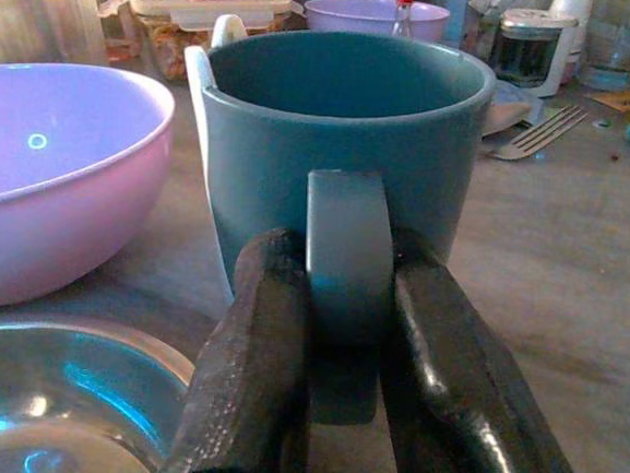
<question>Distance of the blue mug @ column 343, row 152 relative to the point at column 619, row 136?
[a] 90.8 centimetres
[b] 41.7 centimetres</question>
<answer>[b] 41.7 centimetres</answer>
<question>Quick one: depth of the point at column 251, row 129?
[a] 4.5 centimetres
[b] 17.5 centimetres
[c] 8.9 centimetres</question>
<answer>[c] 8.9 centimetres</answer>
<question>Check if the point at column 87, row 358 is closer to camera than the blue mug @ column 343, row 152.
[a] Yes
[b] No</question>
<answer>[b] No</answer>
<question>quick q: the point at column 146, row 459 under 30 centimetres from the cam?
[a] Yes
[b] No</question>
<answer>[a] Yes</answer>
<question>How far into the scene is the point at column 88, row 401, counting from the camera?
[a] 9.1 centimetres
[b] 22.3 centimetres
[c] 14.3 centimetres</question>
<answer>[c] 14.3 centimetres</answer>
<question>So how far away from us is the point at column 354, row 166 in this picture?
[a] 13.1 centimetres
[b] 8.6 centimetres
[c] 5.7 centimetres
[d] 3.7 centimetres</question>
<answer>[b] 8.6 centimetres</answer>
<question>Can you tell me whether the point at column 619, row 136 or the point at column 402, row 179 is closer to the camera?
[a] the point at column 619, row 136
[b] the point at column 402, row 179</question>
<answer>[b] the point at column 402, row 179</answer>
